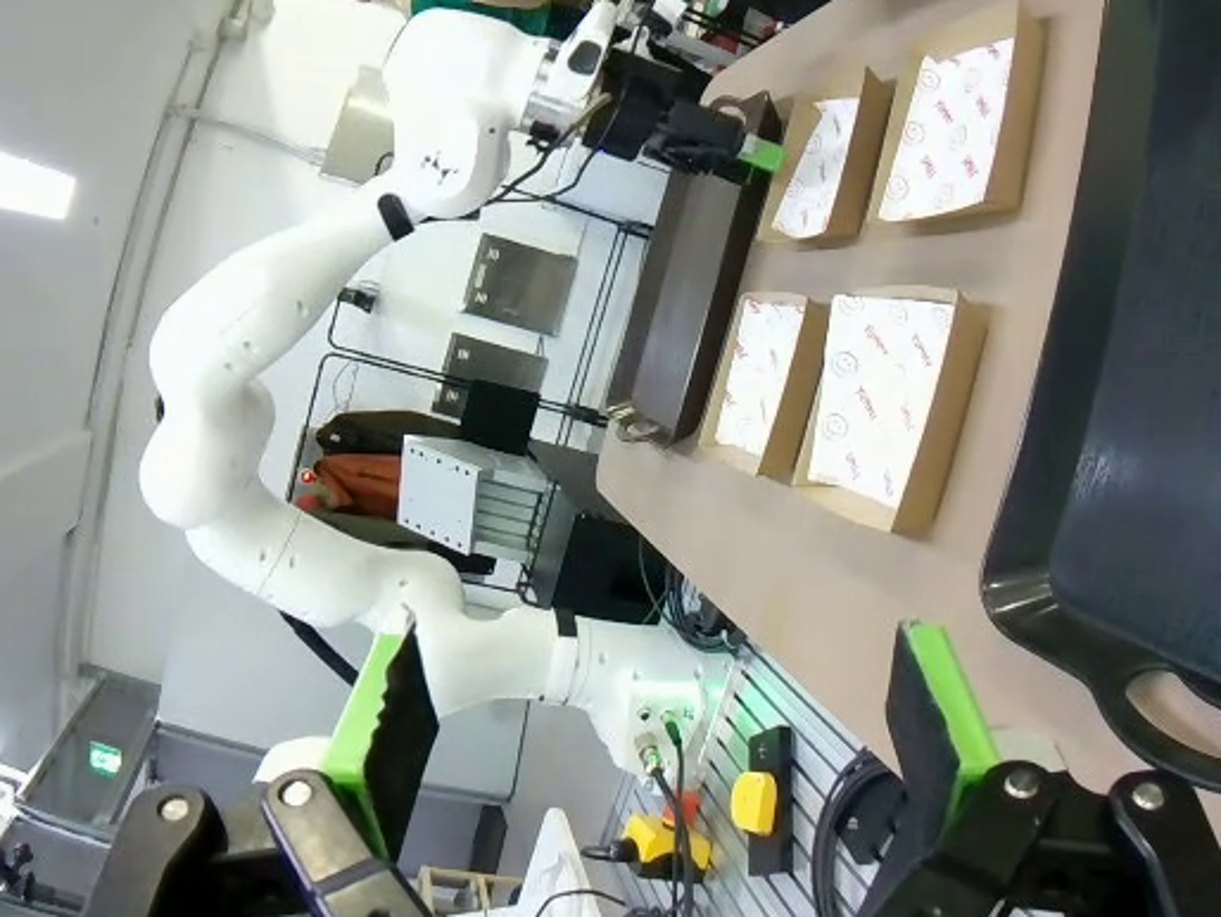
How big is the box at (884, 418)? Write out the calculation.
Actual size ≈ 14.9 cm
Endpoints: (861, 520), (915, 289)
Size in pixels = √((915 − 861)² + (520 − 289)²) = 237 px
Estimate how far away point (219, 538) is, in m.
0.76
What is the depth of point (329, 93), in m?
3.95
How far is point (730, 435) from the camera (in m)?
0.75
